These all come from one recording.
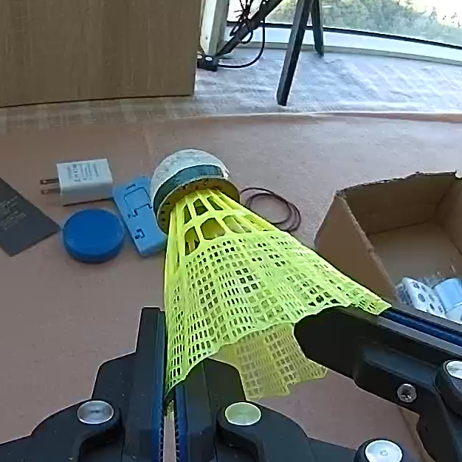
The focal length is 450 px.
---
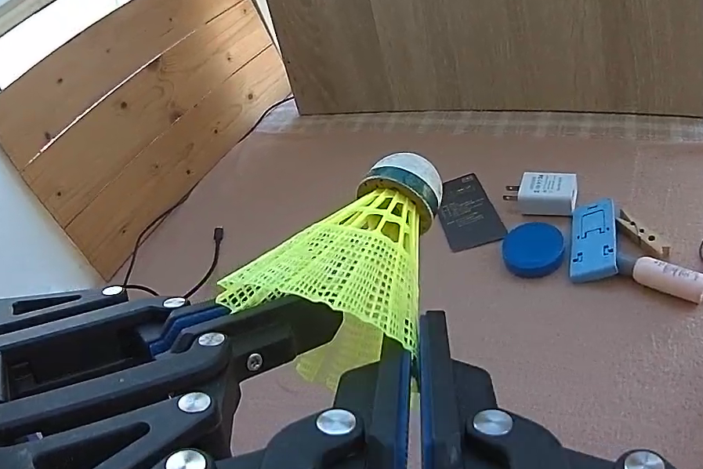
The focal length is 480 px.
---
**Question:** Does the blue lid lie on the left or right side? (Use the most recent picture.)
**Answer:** right

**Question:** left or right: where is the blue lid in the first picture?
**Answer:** left

